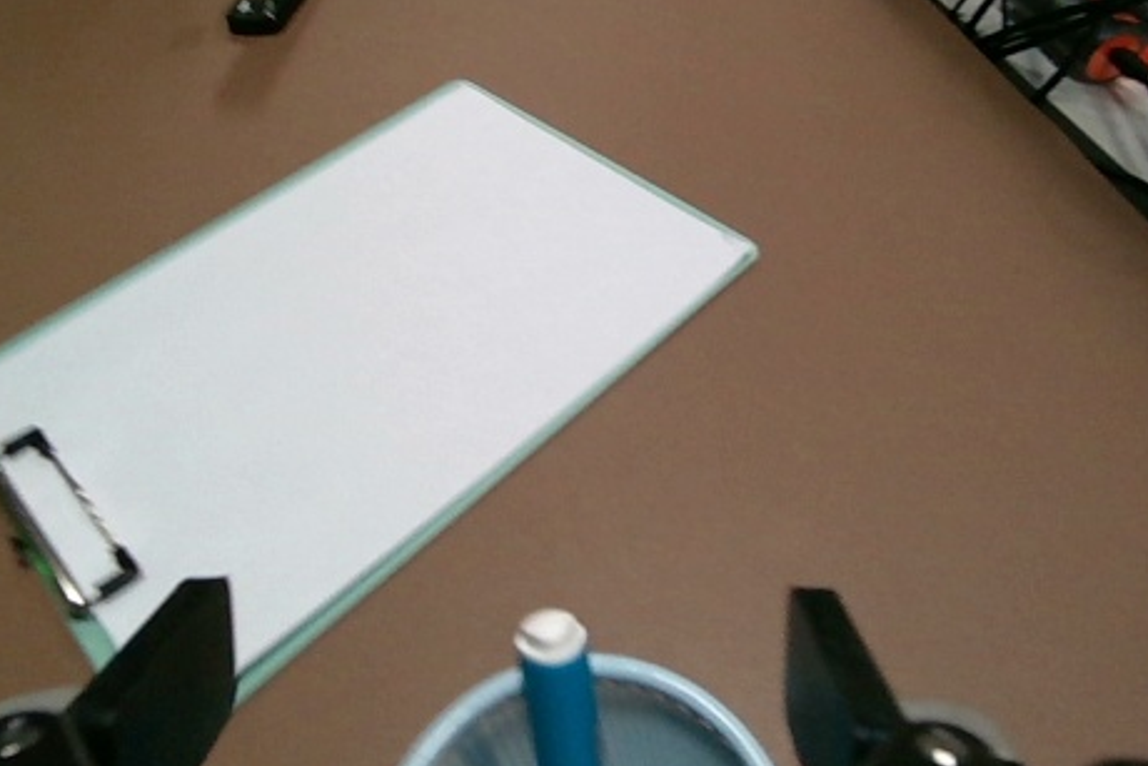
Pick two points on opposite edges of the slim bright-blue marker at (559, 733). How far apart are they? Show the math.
Real span ≈ 1.4 cm
Edges: (533, 738), (597, 728)
Apparent span = √((597 - 533)² + (738 - 728)²) = 65 px
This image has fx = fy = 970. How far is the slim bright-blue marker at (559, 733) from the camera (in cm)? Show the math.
Depth = focal length · real span / apparent span = 970 · 1.4 / 65 = 20.9 cm
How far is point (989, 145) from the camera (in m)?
0.488
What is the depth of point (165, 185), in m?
0.521
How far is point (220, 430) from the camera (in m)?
0.396
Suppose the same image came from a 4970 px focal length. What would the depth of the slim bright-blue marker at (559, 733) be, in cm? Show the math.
Depth = focal length · real span / apparent span = 4970 · 1.4 / 65 = 107.0 cm
